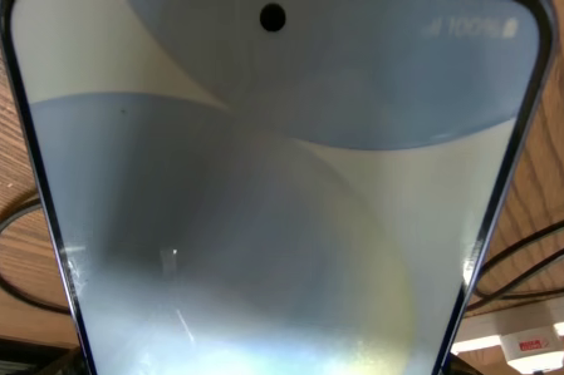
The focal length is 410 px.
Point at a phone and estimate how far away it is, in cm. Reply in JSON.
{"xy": [275, 138], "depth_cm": 6.2}
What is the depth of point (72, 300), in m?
0.078
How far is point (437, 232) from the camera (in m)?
0.069
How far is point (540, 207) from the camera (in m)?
0.229
